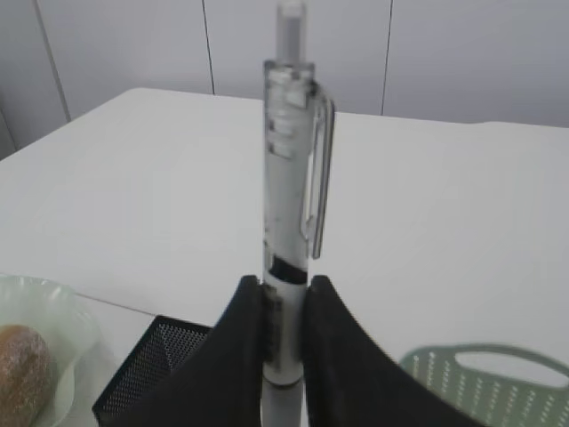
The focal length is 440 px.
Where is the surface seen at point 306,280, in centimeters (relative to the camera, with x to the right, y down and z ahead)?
(0.5, 2.1, 10.9)

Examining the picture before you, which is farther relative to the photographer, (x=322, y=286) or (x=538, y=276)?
(x=538, y=276)

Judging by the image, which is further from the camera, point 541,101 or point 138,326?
point 541,101

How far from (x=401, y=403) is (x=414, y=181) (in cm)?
58.0

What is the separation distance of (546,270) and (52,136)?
838mm

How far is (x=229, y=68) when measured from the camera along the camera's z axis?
37.76 inches

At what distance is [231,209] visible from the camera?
586 millimetres

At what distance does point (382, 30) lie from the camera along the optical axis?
837 millimetres

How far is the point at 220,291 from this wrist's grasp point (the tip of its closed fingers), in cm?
35.1

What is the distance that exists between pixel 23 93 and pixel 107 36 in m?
0.391

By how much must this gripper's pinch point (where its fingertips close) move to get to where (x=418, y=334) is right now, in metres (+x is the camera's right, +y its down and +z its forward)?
(0.120, 0.099, 0.273)

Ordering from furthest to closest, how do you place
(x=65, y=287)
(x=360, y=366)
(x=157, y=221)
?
(x=157, y=221) → (x=65, y=287) → (x=360, y=366)

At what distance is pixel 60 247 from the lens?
540 mm

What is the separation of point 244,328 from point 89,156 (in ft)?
2.472

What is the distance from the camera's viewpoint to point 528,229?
51.0 cm

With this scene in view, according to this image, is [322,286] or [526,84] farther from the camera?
[526,84]

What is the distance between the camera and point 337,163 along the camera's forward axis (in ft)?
2.221

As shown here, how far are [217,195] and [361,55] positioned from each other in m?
0.450

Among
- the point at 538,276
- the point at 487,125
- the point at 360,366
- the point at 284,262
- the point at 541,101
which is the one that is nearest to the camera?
the point at 360,366

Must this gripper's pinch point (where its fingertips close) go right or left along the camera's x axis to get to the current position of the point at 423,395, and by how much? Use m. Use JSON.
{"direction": "right", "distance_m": 0.022}

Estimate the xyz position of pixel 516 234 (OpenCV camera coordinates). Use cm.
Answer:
(26.4, 4.4, 50.5)

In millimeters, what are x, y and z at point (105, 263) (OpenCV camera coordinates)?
(-210, 78, 508)

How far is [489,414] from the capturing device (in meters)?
0.290

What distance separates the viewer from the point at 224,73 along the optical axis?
969 millimetres

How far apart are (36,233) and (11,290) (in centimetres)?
18.0

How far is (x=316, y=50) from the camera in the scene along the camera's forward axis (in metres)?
0.891

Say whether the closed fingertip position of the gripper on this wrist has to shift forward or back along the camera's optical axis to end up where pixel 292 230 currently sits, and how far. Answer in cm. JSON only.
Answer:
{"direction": "back", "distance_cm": 1.9}
